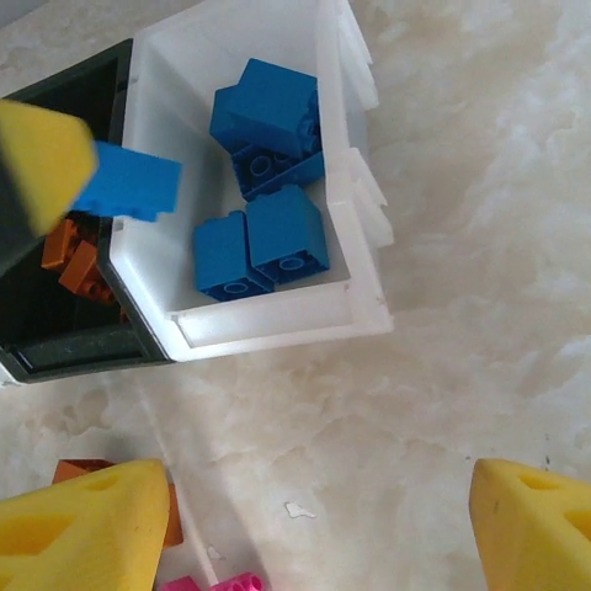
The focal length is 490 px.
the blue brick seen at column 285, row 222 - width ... 4.1 centimetres
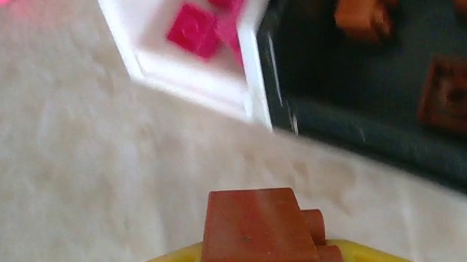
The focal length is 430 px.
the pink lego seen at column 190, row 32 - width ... 3.5 centimetres
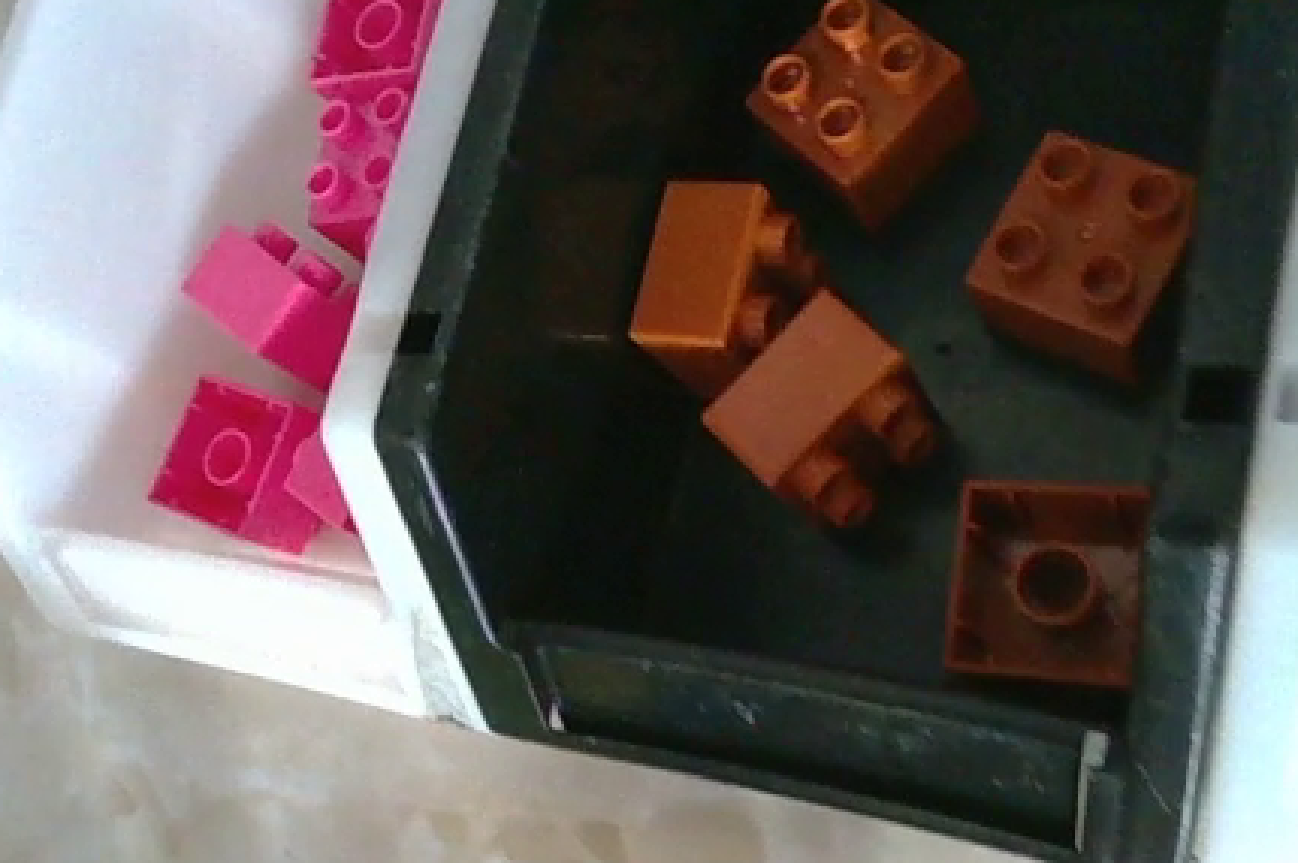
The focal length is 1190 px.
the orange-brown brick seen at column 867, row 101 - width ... 3.6 centimetres
